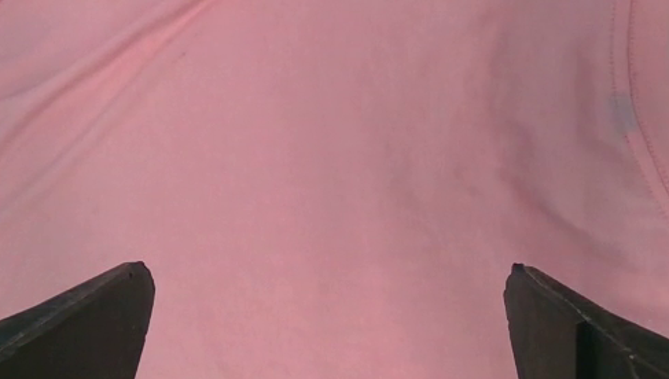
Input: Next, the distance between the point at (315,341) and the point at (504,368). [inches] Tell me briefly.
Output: As the crow flies, the point at (315,341) to the point at (504,368) is 3.9 in.
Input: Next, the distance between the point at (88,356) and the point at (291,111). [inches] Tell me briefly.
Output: As the crow flies, the point at (88,356) to the point at (291,111) is 8.4 in.
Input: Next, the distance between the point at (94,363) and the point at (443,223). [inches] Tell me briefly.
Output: As the crow flies, the point at (94,363) to the point at (443,223) is 7.4 in.
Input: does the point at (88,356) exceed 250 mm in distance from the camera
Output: no
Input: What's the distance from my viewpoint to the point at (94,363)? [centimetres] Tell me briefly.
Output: The point at (94,363) has a depth from the camera of 11.6 cm.
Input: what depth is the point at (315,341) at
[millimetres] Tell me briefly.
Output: The distance between the lens and the point at (315,341) is 309 mm.
